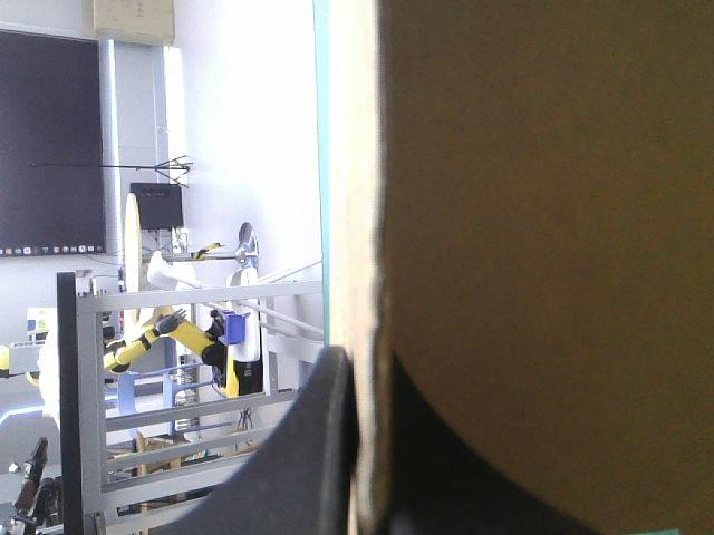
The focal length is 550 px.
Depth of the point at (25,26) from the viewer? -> around 4.56 m
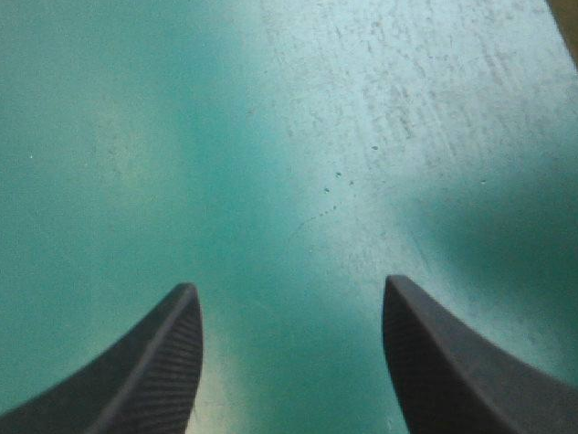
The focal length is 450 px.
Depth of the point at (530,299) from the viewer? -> around 0.27 m
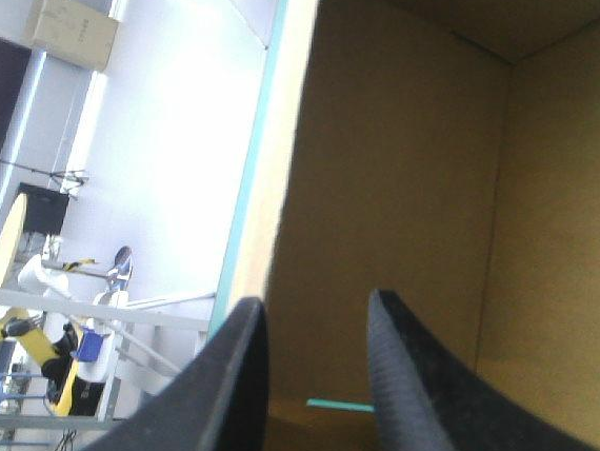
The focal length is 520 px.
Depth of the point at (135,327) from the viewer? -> around 2.79 m
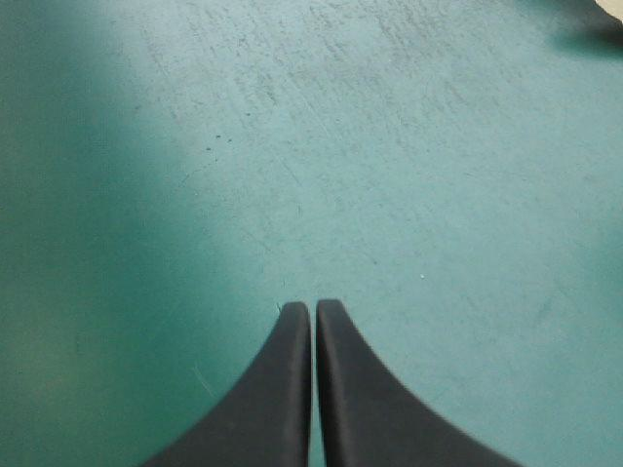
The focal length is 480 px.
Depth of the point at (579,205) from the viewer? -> around 0.30 m
